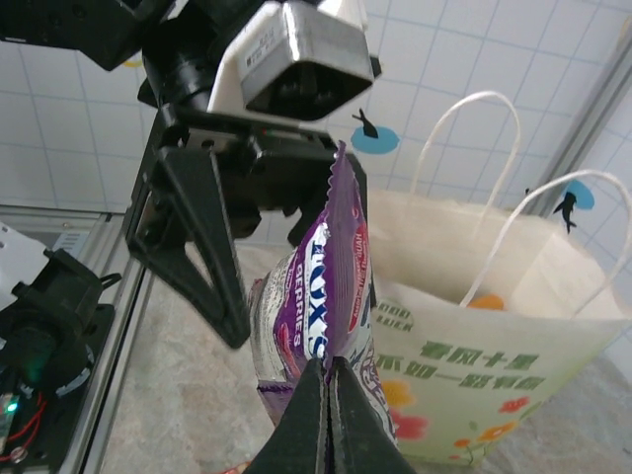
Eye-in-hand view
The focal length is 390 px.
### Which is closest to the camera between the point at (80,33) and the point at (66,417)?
That's the point at (80,33).

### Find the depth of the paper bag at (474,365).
Estimated at 28.1 centimetres.

